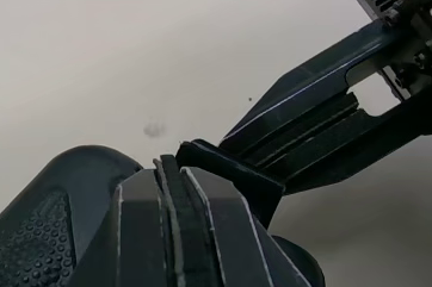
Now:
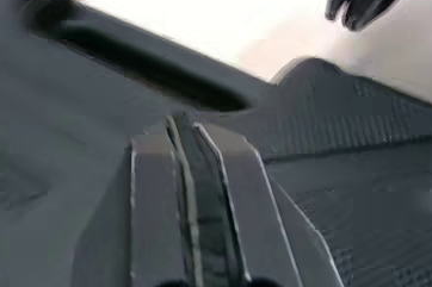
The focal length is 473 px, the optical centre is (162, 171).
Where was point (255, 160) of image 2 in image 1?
on the gripper
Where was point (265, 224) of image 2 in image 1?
on the gripper
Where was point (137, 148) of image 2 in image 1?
on the gripper
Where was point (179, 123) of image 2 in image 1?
on the gripper
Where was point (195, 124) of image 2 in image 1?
on the gripper
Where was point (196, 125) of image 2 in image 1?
on the gripper
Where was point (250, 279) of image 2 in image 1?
on the gripper
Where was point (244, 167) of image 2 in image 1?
on the gripper
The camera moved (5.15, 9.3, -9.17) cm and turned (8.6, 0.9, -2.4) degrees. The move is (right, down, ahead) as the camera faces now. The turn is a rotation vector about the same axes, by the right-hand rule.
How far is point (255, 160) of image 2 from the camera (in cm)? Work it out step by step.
Match in image 1: it moves with the camera, so can't triangulate
Depth: about 7.2 cm
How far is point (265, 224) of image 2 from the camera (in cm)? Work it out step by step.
Match in image 1: it moves with the camera, so can't triangulate
Depth: about 6.2 cm
